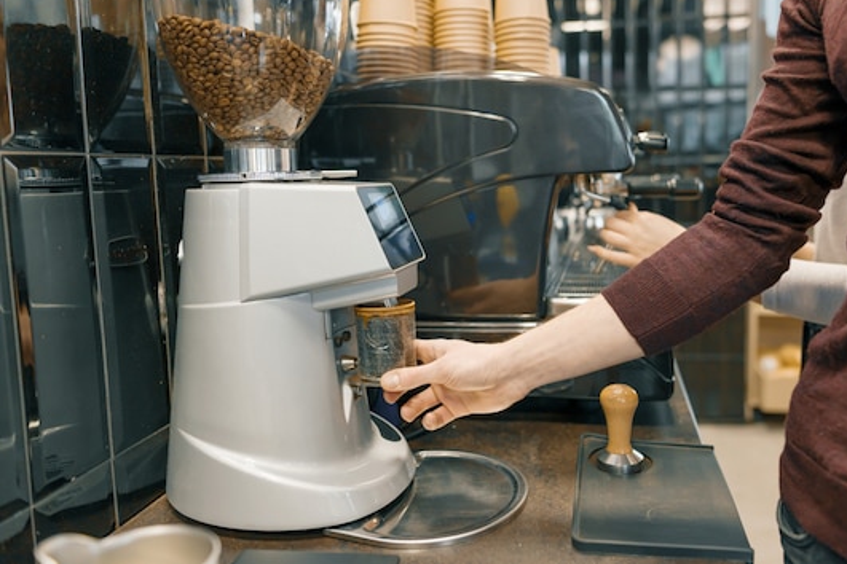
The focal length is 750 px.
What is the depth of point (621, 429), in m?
0.833
